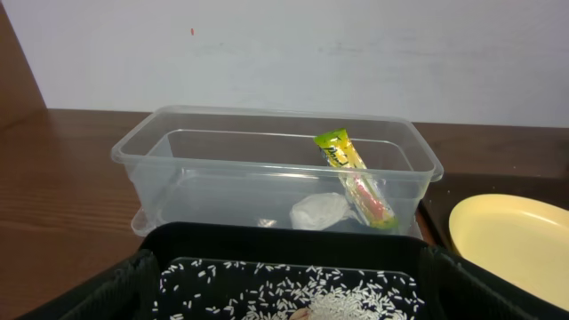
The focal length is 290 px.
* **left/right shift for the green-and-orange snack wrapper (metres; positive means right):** 0.057
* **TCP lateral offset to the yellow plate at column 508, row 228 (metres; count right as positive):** 0.261
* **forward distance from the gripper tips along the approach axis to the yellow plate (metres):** 0.196
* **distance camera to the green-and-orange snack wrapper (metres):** 0.341
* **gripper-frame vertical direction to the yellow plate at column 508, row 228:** down
